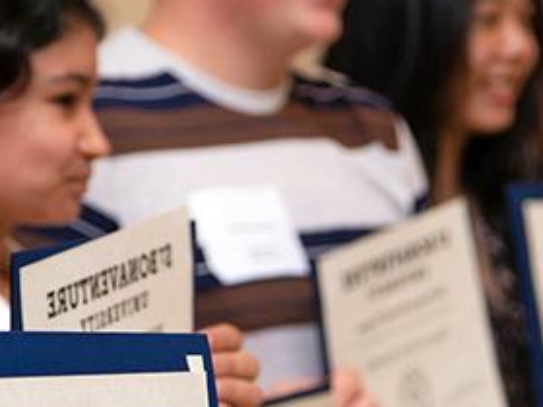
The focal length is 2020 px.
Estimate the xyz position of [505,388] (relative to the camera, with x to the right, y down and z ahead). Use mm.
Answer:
(388, 308, 3374)

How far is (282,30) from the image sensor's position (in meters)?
2.97

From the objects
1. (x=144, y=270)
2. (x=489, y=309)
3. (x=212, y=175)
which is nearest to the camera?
(x=144, y=270)

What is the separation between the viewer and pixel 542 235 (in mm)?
3258

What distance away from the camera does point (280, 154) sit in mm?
2928

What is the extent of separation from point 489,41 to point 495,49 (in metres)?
0.02

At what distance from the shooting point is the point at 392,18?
11.3 feet

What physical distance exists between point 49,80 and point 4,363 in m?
0.97

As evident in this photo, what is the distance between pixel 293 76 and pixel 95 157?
707mm

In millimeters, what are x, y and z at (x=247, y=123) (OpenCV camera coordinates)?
(-35, -116, 2916)

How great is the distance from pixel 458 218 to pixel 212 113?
0.38 m

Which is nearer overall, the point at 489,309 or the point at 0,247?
the point at 0,247

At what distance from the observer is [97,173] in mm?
2765

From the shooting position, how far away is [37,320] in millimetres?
1767

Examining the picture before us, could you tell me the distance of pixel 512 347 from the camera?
11.0ft

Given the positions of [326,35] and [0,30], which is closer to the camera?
[0,30]

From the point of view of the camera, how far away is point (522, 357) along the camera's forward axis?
3.38m

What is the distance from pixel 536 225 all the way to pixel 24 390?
6.07 feet

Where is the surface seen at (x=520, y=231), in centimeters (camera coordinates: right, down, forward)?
(40, 4, 323)

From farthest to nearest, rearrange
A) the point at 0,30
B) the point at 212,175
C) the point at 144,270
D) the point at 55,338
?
the point at 212,175, the point at 0,30, the point at 144,270, the point at 55,338

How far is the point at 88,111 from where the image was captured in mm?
2471

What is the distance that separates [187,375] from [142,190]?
1115 millimetres

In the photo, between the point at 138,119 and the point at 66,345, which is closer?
the point at 66,345
